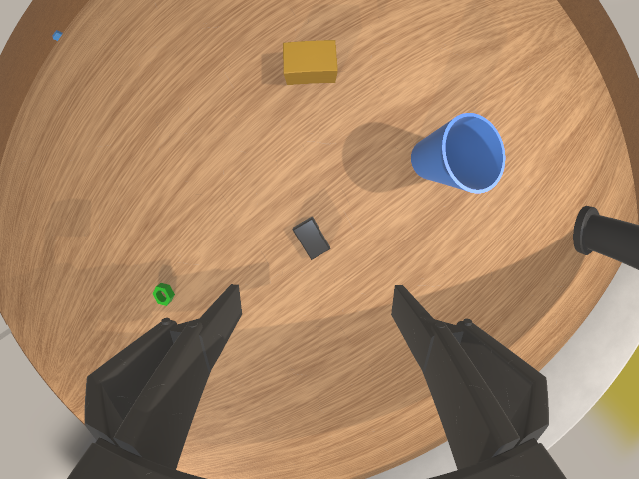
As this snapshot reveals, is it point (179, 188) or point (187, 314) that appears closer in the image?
point (179, 188)

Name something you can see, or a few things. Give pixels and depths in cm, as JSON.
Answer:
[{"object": "nut", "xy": [160, 295], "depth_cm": 28.9}, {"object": "cup", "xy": [464, 154], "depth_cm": 22.0}, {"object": "block", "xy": [310, 62], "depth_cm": 20.4}]

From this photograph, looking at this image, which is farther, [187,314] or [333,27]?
[187,314]

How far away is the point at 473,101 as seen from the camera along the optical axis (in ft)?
0.791

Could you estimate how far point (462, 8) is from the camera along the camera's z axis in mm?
206

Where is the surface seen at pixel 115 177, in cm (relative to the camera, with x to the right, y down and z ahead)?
(-27.5, -8.4, 25.6)

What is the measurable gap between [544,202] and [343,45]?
353 mm

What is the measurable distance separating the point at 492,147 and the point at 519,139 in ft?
0.496

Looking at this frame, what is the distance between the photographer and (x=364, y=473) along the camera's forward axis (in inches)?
16.10

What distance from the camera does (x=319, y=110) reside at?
0.809 ft

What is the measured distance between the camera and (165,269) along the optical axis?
286mm

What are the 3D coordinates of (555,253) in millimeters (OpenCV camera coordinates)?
(392, 24, 289)

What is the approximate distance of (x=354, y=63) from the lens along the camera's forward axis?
23.3cm

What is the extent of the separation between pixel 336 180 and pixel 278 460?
0.557 metres

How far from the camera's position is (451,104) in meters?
0.243

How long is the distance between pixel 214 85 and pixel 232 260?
0.686 feet

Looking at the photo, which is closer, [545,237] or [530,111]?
[530,111]

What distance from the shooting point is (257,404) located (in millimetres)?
340
